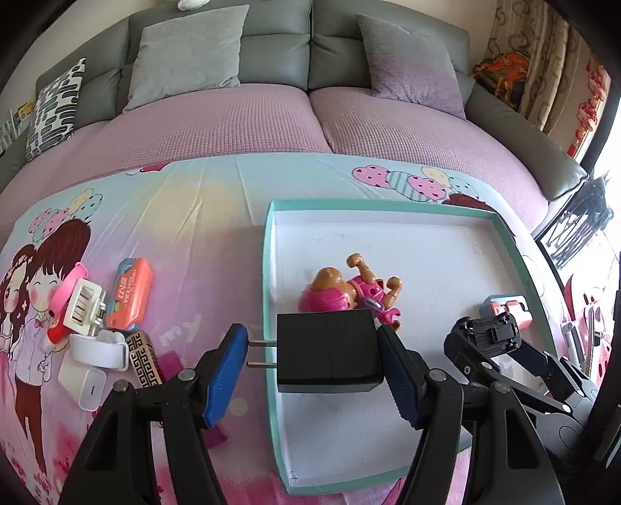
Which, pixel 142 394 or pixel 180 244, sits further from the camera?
pixel 180 244

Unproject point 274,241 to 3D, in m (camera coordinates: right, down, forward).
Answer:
(-0.032, -0.024, 0.219)

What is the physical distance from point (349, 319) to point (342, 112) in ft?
1.79

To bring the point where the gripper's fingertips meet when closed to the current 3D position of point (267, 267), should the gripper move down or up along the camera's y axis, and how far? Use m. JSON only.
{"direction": "up", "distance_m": 0.035}

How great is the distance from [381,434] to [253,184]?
0.28 meters

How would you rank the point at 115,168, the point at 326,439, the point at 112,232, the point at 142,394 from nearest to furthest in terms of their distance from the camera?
the point at 142,394 < the point at 326,439 < the point at 112,232 < the point at 115,168

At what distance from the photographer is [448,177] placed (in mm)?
334

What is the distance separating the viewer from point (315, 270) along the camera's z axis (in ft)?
0.68

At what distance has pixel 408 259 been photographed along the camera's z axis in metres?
0.22

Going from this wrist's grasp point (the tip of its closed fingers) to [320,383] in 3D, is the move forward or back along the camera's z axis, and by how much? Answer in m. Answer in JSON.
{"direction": "back", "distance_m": 0.030}

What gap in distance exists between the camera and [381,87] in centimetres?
56.0

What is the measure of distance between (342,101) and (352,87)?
0.20 m

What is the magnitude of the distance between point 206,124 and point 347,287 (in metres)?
0.43

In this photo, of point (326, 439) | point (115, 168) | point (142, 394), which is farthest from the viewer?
point (115, 168)

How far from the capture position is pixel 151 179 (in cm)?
26.9

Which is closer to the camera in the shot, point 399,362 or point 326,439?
point 399,362

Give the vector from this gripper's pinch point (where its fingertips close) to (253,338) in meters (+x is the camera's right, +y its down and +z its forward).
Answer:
(-0.042, 0.019, 0.043)

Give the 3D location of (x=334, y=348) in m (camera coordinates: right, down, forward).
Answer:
(0.012, 0.038, 0.108)

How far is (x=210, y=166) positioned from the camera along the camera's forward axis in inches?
11.36

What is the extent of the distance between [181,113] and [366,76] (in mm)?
622

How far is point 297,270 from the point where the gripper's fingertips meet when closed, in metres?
0.08

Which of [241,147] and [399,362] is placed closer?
[399,362]

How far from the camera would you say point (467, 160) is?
1.358 ft

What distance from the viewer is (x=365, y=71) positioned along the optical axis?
1.988 feet

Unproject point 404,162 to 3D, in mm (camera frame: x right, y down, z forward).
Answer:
(155, -171, 341)

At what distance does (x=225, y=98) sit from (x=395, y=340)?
2.129 ft

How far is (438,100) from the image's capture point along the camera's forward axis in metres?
0.59
